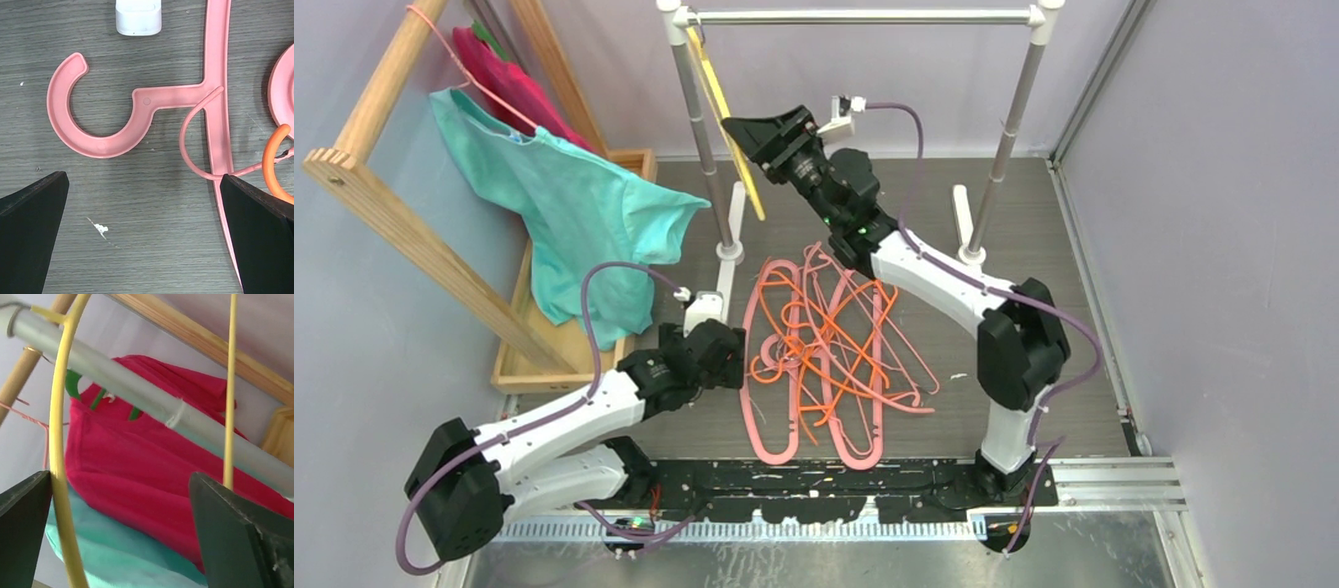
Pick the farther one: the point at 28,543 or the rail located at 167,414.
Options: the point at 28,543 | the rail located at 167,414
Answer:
the rail located at 167,414
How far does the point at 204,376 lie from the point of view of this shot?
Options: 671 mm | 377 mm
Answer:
671 mm
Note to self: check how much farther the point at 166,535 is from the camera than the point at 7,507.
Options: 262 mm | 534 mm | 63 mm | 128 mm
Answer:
262 mm
